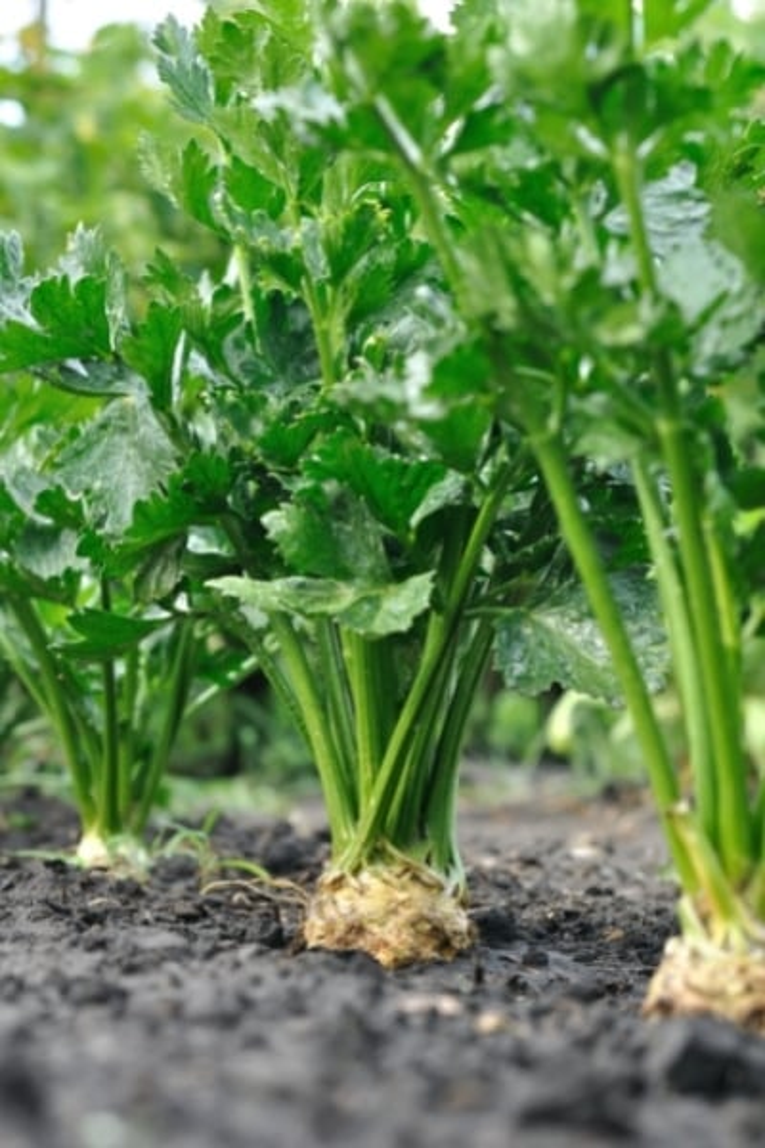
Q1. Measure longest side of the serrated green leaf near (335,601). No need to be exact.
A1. 12 cm or so.

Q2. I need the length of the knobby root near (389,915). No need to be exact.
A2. It's about 9 cm long.

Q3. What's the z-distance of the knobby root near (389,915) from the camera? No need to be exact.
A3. Roughly 124 cm.

